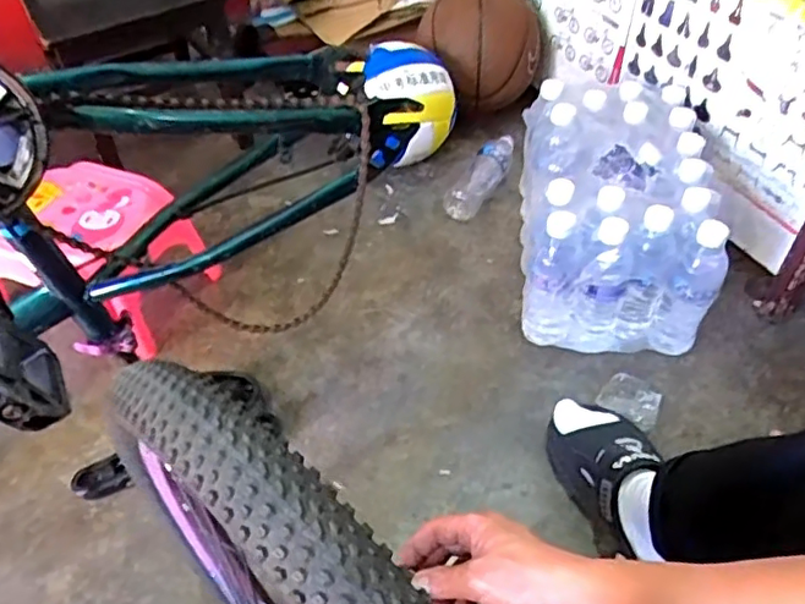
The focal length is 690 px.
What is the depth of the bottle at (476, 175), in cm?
120.4
